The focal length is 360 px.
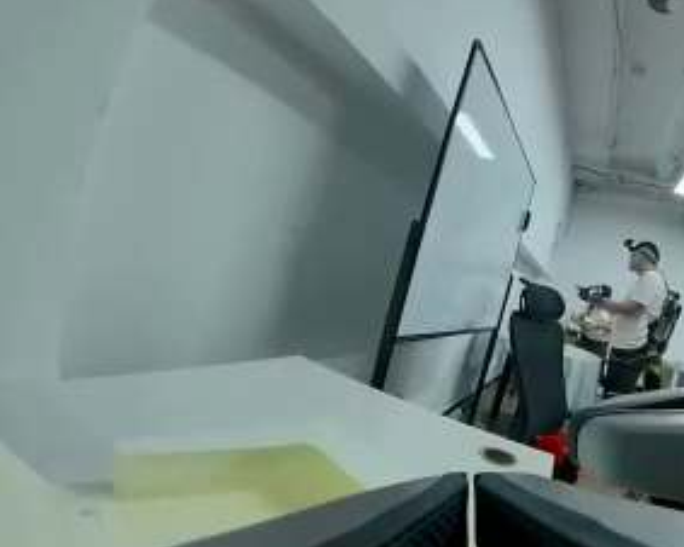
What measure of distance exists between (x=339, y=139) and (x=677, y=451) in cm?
107.1

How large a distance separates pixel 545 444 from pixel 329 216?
1206mm

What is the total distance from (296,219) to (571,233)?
4623mm

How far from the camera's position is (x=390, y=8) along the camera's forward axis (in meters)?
0.834

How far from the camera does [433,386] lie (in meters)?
2.079

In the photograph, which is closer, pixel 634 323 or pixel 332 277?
pixel 332 277

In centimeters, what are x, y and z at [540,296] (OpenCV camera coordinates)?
(78.0, 8.8, 130.3)

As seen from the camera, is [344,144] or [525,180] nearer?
[344,144]

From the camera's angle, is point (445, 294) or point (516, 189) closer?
point (445, 294)

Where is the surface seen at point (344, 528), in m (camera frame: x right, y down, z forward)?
(-0.003, 0.055, 0.070)

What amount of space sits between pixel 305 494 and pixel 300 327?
2.574 feet

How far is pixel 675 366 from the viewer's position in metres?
2.911

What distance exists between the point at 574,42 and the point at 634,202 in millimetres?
2886

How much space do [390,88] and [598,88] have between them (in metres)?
2.901

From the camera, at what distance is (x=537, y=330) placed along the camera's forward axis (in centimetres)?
129.6

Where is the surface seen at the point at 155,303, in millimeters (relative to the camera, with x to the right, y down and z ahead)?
(-381, 57, 757)

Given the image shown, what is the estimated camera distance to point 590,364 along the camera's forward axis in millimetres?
1993

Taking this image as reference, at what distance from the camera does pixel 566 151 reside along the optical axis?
3.437 m

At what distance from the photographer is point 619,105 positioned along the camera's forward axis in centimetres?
280.7

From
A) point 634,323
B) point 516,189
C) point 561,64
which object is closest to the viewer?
point 516,189

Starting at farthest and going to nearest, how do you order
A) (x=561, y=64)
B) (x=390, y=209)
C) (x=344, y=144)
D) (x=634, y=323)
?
(x=561, y=64) > (x=634, y=323) > (x=390, y=209) > (x=344, y=144)

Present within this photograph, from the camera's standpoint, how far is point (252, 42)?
2.488 ft

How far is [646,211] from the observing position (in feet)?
12.289
